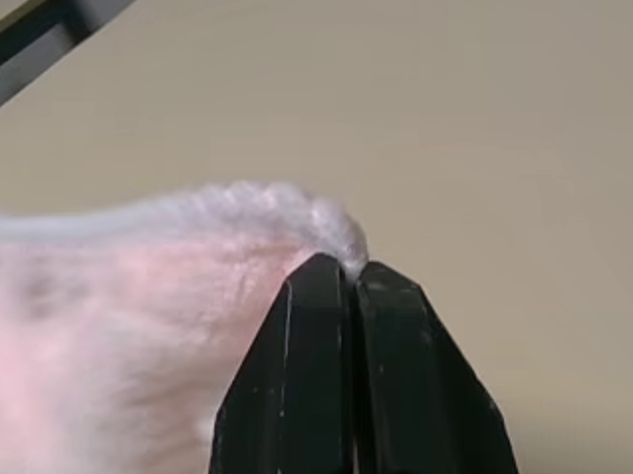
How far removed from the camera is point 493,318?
0.328 m

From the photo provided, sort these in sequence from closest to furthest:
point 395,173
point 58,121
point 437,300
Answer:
1. point 437,300
2. point 395,173
3. point 58,121

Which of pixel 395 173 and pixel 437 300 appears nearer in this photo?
pixel 437 300

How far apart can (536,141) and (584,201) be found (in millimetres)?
61

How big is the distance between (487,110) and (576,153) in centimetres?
7.5

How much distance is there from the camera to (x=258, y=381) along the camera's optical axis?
9.8cm

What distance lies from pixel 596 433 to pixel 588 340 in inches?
1.68

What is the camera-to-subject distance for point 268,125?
0.546 meters

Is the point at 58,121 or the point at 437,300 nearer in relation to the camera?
the point at 437,300

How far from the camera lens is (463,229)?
0.379m

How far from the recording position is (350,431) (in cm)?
8.8

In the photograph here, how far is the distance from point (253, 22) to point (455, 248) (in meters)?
0.443

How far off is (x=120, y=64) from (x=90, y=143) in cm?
17.8

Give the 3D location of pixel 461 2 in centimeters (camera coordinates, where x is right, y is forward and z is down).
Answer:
(10.8, 59.0, -17.5)

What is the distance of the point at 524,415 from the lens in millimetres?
285

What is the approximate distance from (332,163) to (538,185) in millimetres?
133

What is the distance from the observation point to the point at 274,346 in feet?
0.335

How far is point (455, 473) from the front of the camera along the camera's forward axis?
8.1cm

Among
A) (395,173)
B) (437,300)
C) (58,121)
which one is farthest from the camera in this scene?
(58,121)

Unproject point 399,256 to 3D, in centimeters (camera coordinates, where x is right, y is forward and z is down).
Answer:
(3.9, 38.0, 1.0)

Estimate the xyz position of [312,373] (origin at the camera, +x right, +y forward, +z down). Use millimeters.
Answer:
(-1, 96, 17)

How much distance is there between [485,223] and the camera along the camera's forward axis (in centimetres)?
37.7
